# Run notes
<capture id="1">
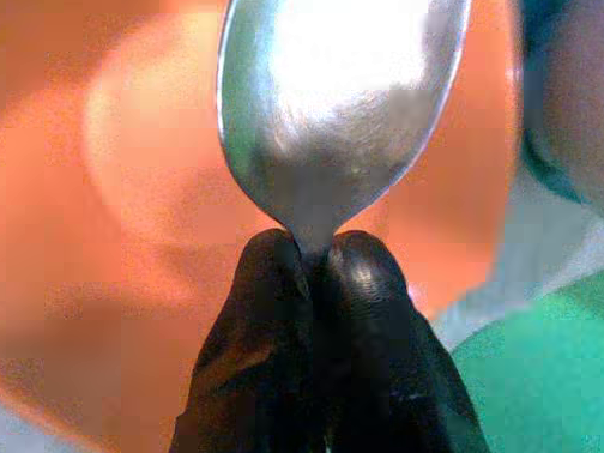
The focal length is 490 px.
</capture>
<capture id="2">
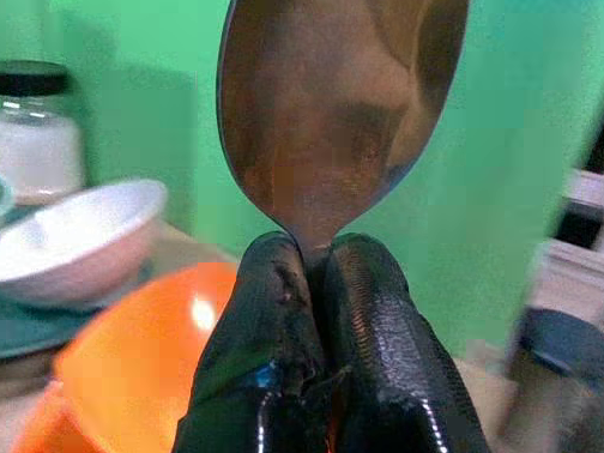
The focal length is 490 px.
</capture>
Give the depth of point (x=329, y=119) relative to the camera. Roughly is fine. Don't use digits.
four inches
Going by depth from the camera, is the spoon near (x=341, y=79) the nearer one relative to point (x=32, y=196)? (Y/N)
Y
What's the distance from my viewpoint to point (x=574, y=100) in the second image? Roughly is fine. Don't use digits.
eleven inches
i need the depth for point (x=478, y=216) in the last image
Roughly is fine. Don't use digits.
twelve inches
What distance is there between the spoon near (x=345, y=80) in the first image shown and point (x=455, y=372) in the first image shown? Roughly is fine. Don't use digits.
two inches
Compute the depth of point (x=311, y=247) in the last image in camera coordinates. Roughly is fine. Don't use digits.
four inches
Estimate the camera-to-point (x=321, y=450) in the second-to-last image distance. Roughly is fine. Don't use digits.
three inches
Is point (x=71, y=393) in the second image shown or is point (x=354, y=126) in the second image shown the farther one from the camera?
point (x=71, y=393) in the second image shown
